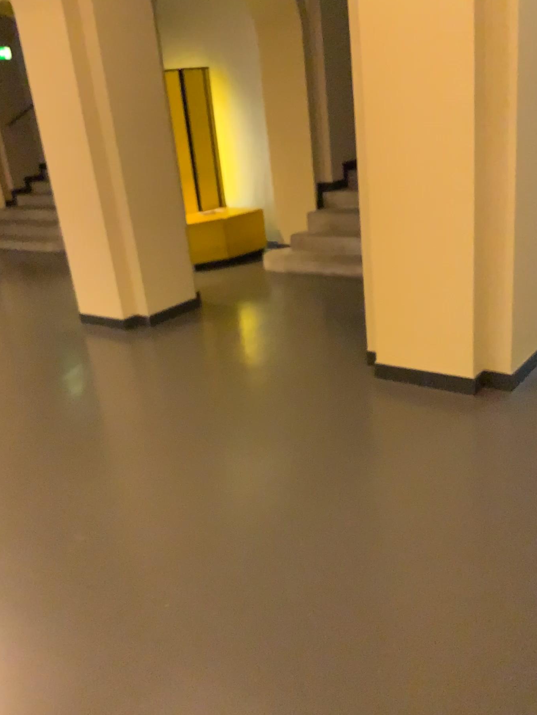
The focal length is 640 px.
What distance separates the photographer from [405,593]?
1.97m

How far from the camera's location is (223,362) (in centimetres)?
399

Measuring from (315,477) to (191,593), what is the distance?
77cm

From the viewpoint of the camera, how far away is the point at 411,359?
11.0 feet

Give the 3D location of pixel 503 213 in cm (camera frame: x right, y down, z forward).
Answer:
(107, -65, 289)

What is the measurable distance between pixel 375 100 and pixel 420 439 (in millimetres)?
1588

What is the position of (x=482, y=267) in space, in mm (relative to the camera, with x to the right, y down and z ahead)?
(1007, -425, 3002)

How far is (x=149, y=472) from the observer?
2819 mm

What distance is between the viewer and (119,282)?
474cm

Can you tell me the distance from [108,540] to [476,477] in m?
1.42

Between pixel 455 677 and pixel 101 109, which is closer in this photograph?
pixel 455 677

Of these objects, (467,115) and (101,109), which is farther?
(101,109)

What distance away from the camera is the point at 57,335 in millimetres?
4868

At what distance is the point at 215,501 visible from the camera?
255cm

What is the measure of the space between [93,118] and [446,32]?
2.62 meters

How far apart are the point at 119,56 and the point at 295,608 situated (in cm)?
385

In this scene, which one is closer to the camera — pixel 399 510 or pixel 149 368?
pixel 399 510

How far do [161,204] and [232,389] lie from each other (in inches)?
71.9

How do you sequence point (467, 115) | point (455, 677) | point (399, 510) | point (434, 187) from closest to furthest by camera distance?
point (455, 677) < point (399, 510) < point (467, 115) < point (434, 187)

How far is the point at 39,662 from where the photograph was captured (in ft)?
6.13

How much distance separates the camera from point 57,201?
4.84 m

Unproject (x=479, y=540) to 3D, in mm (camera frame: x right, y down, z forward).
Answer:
(707, 613, 2160)

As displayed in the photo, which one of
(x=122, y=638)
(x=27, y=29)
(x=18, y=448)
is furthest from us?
(x=27, y=29)
